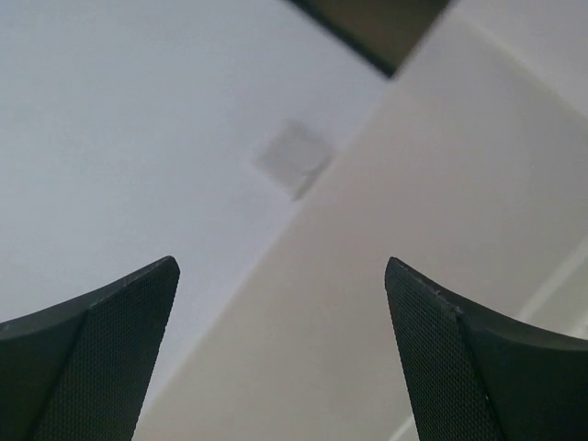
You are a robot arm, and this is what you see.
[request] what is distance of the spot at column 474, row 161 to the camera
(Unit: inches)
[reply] Looks like 19.2 inches.
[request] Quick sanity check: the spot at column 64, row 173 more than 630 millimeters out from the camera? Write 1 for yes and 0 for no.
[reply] 0
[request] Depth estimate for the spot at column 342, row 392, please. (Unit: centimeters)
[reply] About 40.8 centimeters from the camera.
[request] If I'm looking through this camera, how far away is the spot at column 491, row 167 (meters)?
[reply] Its depth is about 0.490 meters.
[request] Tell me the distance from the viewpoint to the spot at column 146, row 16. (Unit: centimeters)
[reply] 50.6 centimeters or so.
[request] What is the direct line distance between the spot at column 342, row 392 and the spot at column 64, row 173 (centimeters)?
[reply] Approximately 43.4 centimeters.
